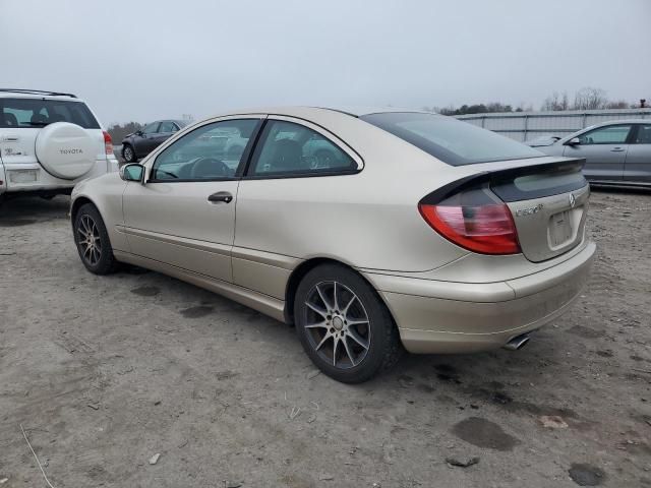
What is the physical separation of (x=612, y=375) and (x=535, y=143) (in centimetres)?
951

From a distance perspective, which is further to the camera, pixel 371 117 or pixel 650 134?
pixel 650 134

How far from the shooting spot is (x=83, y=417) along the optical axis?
2521 mm

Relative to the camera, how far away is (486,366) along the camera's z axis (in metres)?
3.05

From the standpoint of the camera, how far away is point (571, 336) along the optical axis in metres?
3.44

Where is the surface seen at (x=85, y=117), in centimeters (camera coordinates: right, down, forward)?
(-365, -193, 772)

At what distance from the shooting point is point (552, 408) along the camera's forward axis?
2607 millimetres

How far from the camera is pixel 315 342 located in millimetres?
2953

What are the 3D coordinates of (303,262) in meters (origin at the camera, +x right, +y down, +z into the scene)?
(-0.12, 0.11, 2.85)

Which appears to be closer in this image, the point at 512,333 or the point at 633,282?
the point at 512,333

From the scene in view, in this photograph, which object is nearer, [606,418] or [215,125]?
[606,418]

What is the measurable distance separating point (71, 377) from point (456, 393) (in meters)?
2.17

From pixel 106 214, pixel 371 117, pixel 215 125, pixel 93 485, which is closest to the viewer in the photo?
pixel 93 485

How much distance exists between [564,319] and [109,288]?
3.70m

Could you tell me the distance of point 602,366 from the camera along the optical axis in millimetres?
3027

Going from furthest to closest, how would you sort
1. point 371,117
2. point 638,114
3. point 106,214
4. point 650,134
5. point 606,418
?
point 638,114, point 650,134, point 106,214, point 371,117, point 606,418

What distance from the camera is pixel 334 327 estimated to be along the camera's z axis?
9.26ft

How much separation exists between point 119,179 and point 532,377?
3554 millimetres

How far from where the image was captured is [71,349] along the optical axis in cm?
325

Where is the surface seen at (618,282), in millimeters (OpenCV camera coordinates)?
(2617, 340, 4516)

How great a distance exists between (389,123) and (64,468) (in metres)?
2.36

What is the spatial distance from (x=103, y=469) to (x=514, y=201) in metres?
2.19

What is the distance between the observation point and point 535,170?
2580mm
